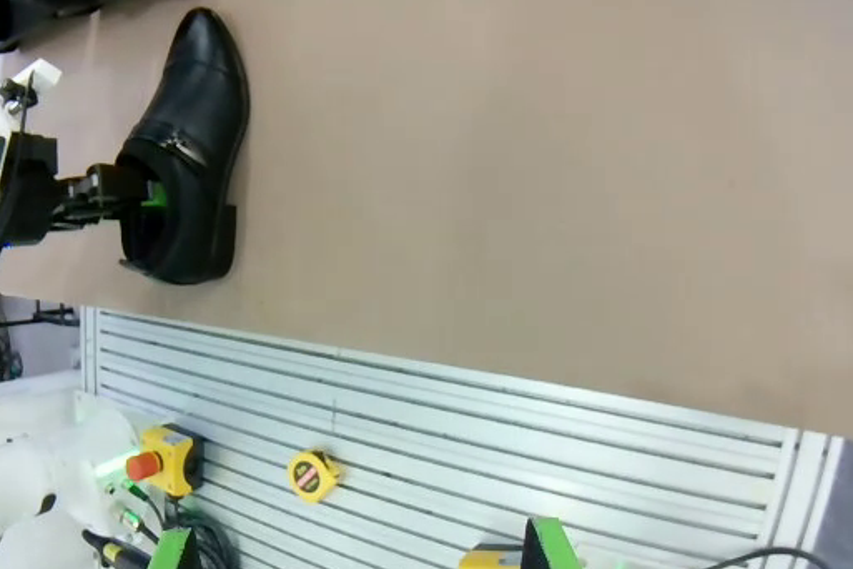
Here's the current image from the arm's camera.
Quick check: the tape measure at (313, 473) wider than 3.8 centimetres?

Yep

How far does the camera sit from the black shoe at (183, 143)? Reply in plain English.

48.4 centimetres from the camera.

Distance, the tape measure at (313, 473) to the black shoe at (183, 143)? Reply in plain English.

Roughly 39.7 centimetres.

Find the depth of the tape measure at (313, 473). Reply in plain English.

Around 70.2 centimetres.

